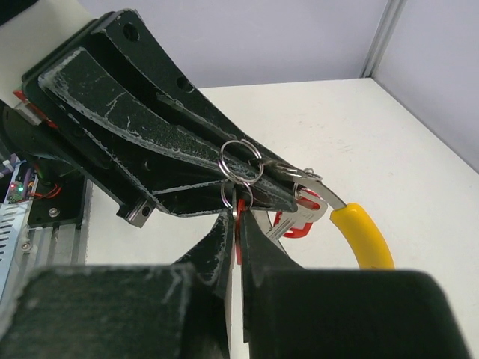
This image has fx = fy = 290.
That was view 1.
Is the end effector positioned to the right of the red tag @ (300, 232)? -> no
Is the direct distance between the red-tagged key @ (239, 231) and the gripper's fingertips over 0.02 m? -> yes
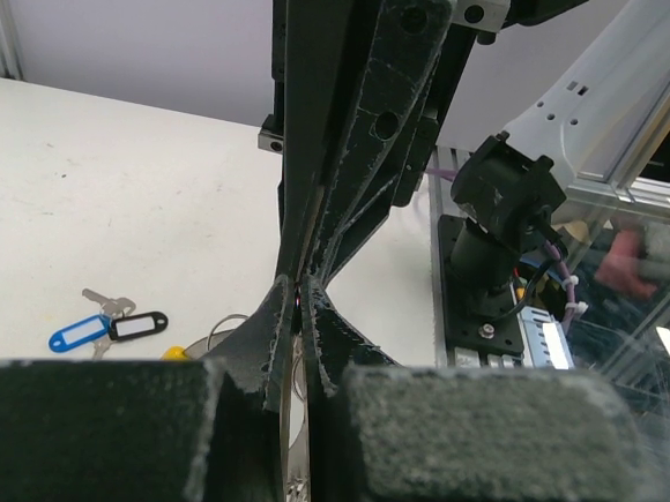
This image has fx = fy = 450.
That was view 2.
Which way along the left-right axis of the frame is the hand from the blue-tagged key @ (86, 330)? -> right
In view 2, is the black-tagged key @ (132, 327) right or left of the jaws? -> left
